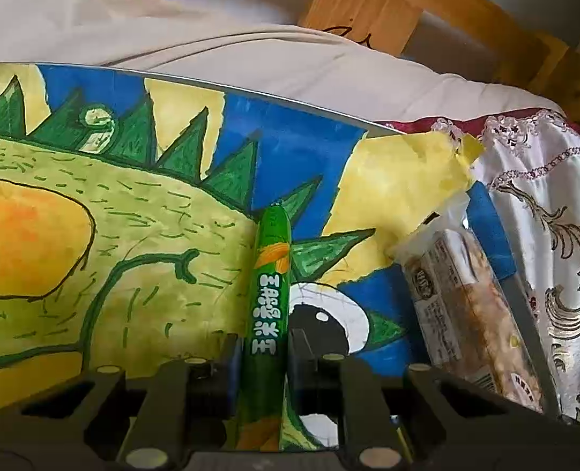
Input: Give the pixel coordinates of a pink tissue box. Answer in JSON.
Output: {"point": null}
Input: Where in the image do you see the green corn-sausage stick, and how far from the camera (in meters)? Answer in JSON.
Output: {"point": [269, 293], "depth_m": 0.16}
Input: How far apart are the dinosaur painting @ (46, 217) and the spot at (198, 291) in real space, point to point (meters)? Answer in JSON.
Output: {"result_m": 0.09}
